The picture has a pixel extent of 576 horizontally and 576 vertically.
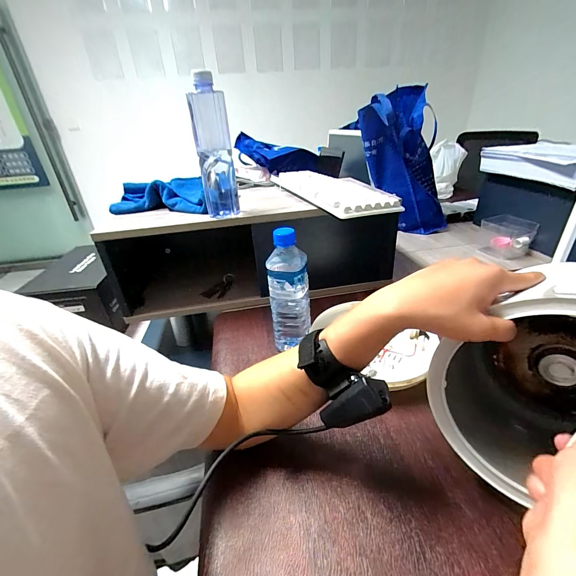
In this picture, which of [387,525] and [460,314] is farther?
[387,525]

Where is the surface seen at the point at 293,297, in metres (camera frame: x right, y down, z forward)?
(0.008, 0.015, 0.468)

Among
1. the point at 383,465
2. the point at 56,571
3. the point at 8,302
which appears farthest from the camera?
the point at 383,465

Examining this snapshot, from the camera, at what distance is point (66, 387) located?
0.736 ft

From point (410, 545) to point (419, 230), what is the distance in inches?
36.54

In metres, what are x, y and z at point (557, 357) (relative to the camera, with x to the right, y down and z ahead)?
(0.280, 0.072, 0.310)

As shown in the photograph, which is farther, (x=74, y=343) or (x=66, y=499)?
(x=74, y=343)

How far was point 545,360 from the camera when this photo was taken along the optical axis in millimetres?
316

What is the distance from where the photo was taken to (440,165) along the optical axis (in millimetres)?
1468

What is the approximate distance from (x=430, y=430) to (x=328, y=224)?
394 millimetres

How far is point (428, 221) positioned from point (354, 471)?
93.8 centimetres

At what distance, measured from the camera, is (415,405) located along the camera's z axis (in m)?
0.418

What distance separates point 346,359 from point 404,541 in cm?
18.2

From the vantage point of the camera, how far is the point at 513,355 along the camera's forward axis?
343 millimetres

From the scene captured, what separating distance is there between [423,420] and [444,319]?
0.213 metres

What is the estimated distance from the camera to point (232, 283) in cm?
75.6

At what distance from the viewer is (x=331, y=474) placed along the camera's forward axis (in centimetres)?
34.6

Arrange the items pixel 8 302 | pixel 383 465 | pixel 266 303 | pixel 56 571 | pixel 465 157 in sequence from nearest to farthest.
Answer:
pixel 56 571 < pixel 8 302 < pixel 383 465 < pixel 266 303 < pixel 465 157

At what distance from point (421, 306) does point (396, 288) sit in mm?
30

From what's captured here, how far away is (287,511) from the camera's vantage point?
316mm

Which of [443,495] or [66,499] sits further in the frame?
[443,495]

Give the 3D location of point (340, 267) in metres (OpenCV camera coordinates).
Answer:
(0.118, -0.047, 0.671)

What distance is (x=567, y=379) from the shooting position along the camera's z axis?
1.017ft
